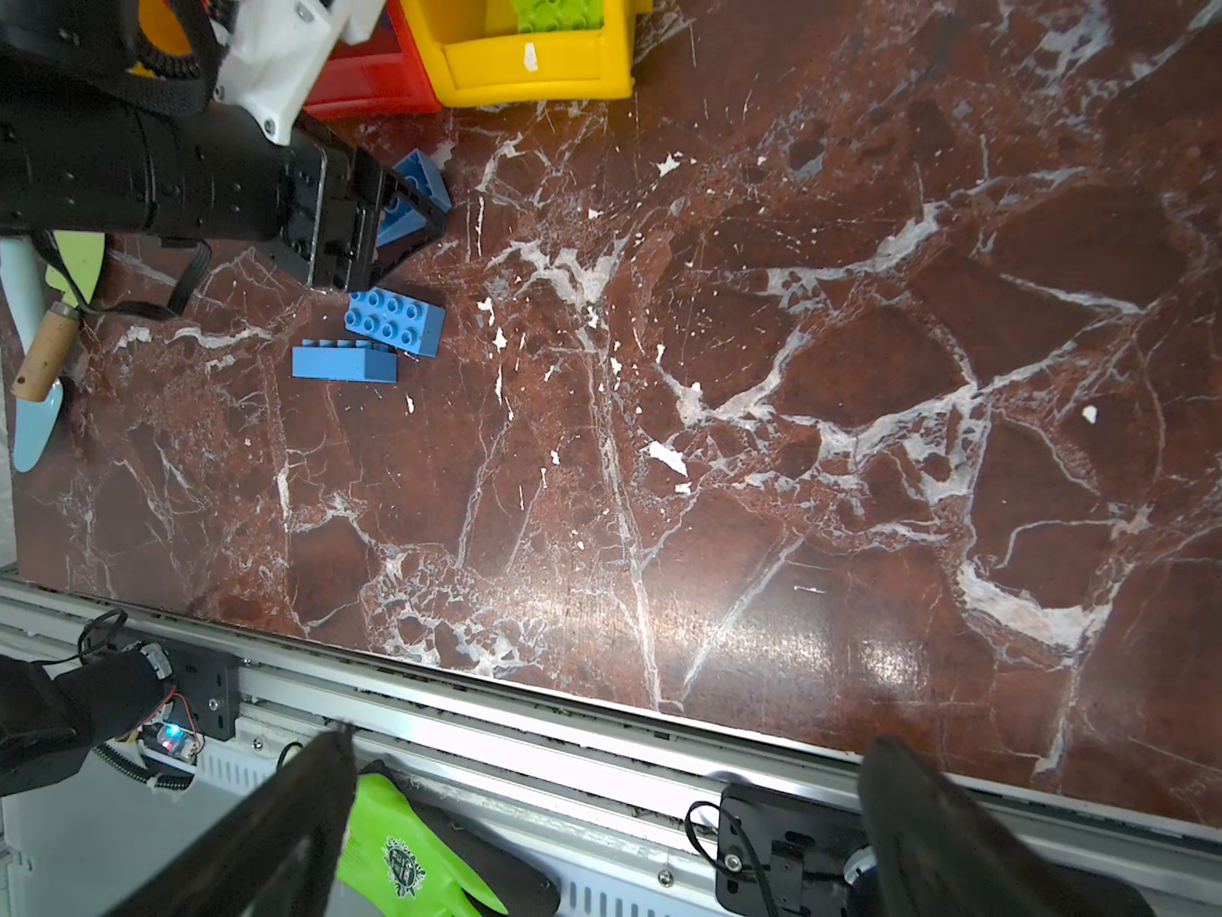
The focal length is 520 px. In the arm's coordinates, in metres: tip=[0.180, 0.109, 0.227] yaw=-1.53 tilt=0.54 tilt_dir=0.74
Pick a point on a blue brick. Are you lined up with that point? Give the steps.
Blue brick: pixel (397, 224)
Where the gripper would land: (729, 529)
Offset right in the image ≈ -0.208 m
Offset up in the image ≈ 0.180 m
Image right, in the arm's axes = (cos(yaw), sin(yaw)) = (cos(-1.53), sin(-1.53)) = (0.041, -0.999)
Image up, in the arm's axes = (-sin(yaw), cos(yaw)) = (0.999, 0.041)
Move = offset right × image right + offset up × image up = -0.208 × (0.041, -0.999) + 0.180 × (0.999, 0.041) = (0.171, 0.215) m
New position = tip + move = (0.180, 0.109) + (0.171, 0.215) = (0.351, 0.324) m
Length of the move = √(0.171² + 0.215²) = 0.275 m
Lined up (within 0.02 m)? 0.275 ≥ 0.02, so no
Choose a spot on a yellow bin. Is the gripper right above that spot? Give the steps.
Yellow bin: pixel (489, 65)
Where the gripper would land: (729, 529)
Offset right in the image ≈ -0.127 m
Offset up in the image ≈ 0.244 m
Image right, in the arm's axes = (cos(yaw), sin(yaw)) = (cos(-1.53), sin(-1.53)) = (0.041, -0.999)
Image up, in the arm's axes = (-sin(yaw), cos(yaw)) = (0.999, 0.041)
Move = offset right × image right + offset up × image up = -0.127 × (0.041, -0.999) + 0.244 × (0.999, 0.041) = (0.239, 0.137) m
New position = tip + move = (0.180, 0.109) + (0.239, 0.137) = (0.419, 0.246) m
Length of the move = √(0.239² + 0.137²) = 0.275 m
Lined up (within 0.02 m)? 0.275 ≥ 0.02, so no
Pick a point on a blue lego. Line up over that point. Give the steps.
Blue lego: pixel (386, 316)
Where the gripper would land: (729, 529)
Offset right in the image ≈ -0.223 m
Offset up in the image ≈ 0.126 m
Image right, in the arm's axes = (cos(yaw), sin(yaw)) = (cos(-1.53), sin(-1.53)) = (0.041, -0.999)
Image up, in the arm's axes = (-sin(yaw), cos(yaw)) = (0.999, 0.041)
Move = offset right × image right + offset up × image up = -0.223 × (0.041, -0.999) + 0.126 × (0.999, 0.041) = (0.117, 0.228) m
New position = tip + move = (0.180, 0.109) + (0.117, 0.228) = (0.297, 0.337) m
Length of the move = √(0.117² + 0.228²) = 0.256 m
Already lined up (within 0.02 m)? 0.256 ≥ 0.02, so no
